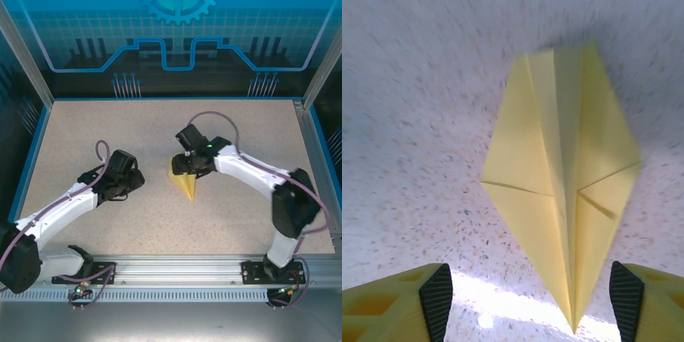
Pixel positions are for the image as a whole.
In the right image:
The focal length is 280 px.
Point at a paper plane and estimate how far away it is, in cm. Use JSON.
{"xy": [562, 193], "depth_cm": 18.1}
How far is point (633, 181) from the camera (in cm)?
18.7
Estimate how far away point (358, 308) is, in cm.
6.8
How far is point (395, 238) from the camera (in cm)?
23.9
